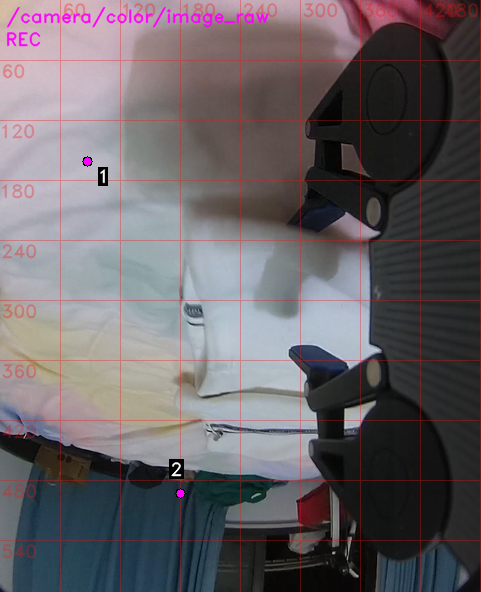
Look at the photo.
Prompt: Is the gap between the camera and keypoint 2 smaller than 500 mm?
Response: No.

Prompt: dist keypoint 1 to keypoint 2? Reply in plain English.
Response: Keypoint 1 and keypoint 2 sit about 1649 mm from each other.

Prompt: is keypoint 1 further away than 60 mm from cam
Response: Yes.

